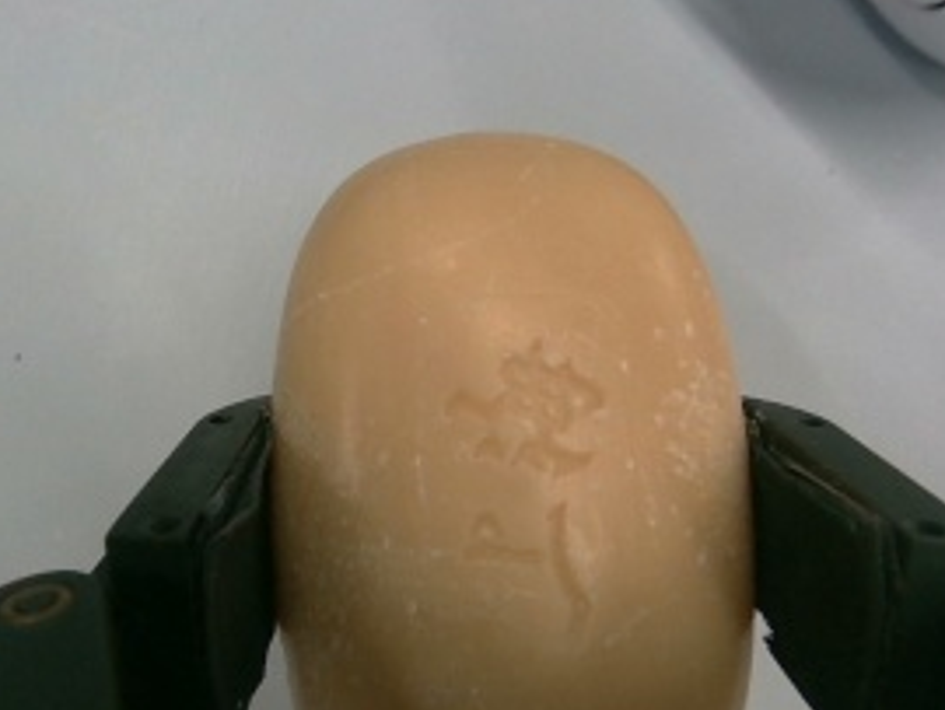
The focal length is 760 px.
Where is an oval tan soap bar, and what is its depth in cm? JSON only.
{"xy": [512, 554], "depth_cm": 7.3}
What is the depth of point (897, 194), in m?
0.17
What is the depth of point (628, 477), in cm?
7.6
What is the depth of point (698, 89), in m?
0.18
